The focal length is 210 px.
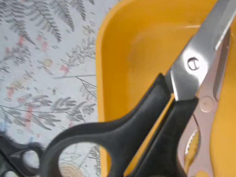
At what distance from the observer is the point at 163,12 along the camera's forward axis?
0.705 feet

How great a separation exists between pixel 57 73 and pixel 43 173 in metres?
0.19

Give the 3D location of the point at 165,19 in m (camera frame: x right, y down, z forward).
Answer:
(0.053, -0.072, 0.229)

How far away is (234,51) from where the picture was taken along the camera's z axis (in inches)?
8.60

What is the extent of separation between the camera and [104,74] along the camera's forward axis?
7.79 inches

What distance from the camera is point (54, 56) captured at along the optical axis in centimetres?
27.9

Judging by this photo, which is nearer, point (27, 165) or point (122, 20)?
point (122, 20)

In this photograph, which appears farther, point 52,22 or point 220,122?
point 52,22

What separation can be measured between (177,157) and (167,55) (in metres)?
0.17

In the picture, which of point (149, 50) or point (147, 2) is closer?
point (147, 2)

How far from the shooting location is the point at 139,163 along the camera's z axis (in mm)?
90

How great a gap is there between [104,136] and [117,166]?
0.01 meters

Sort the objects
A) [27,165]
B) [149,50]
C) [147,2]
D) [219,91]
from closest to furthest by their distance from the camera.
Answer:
[147,2]
[219,91]
[149,50]
[27,165]

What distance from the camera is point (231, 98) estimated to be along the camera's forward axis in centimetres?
21.8

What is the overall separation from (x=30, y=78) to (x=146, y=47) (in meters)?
0.14

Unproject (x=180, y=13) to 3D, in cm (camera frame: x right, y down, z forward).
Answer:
(6.5, -7.5, 21.4)

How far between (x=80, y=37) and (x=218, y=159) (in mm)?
207

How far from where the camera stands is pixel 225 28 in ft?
0.25

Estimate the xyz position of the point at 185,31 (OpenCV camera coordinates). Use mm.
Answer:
(79, -62, 236)

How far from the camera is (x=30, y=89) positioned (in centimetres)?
28.5

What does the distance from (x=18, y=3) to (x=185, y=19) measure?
7.84 inches

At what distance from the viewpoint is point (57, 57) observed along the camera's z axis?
10.96 inches

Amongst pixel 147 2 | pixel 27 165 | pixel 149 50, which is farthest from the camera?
pixel 27 165
